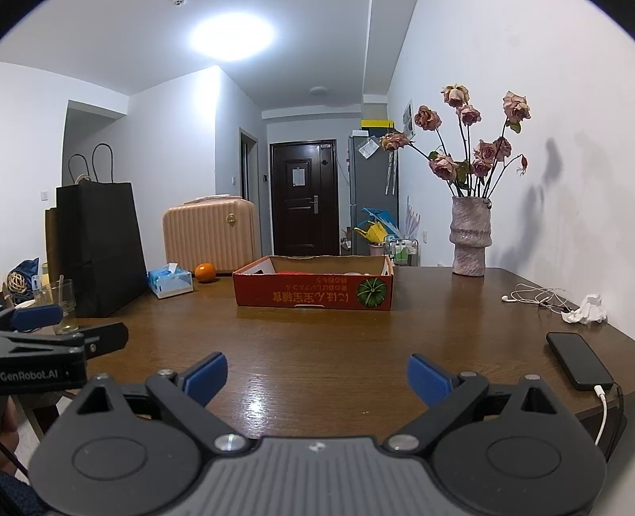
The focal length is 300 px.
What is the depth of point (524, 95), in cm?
61.5
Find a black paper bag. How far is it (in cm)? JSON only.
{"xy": [99, 246], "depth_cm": 54.5}
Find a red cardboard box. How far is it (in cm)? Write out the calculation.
Position in the image: (314, 294)
Edges: (233, 279), (393, 284)
Apparent size = √((393 − 233)² + (284 − 279)²) = 160 px
Physical size ≈ 32.5 cm
Distance from the camera = focal length × physical size / apparent size = 300 × 32.5 / 160 = 60.9 cm
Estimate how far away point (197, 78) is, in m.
2.599
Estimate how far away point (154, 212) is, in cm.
302.7
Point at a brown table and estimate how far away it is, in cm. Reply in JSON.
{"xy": [318, 341], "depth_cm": 44.8}
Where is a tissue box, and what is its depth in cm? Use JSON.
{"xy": [171, 282], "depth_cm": 70.0}
